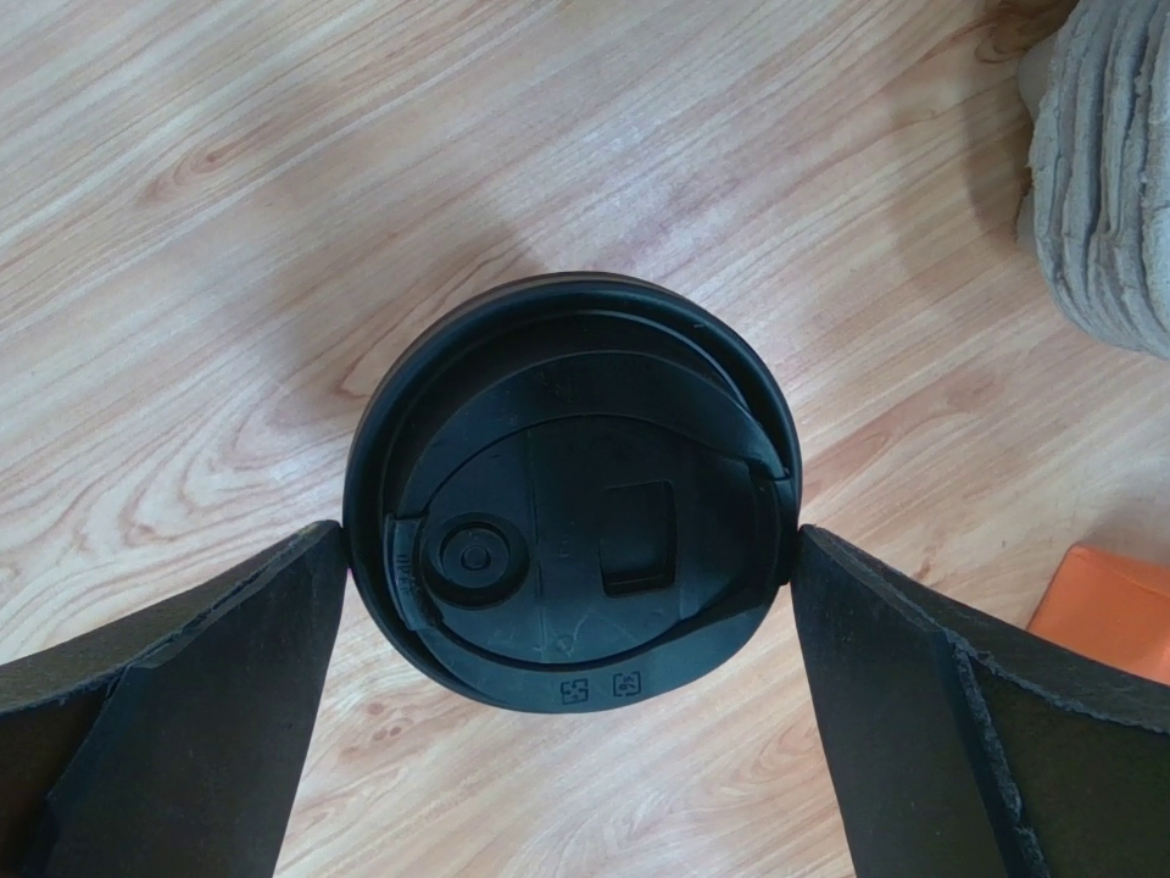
Q1. To pick up the black lid, how wide is it across? Measure in cm.
A1. approx. 8.0 centimetres

Q2. depth from camera for the black lid
Measure in cm.
A2. approx. 13.1 centimetres

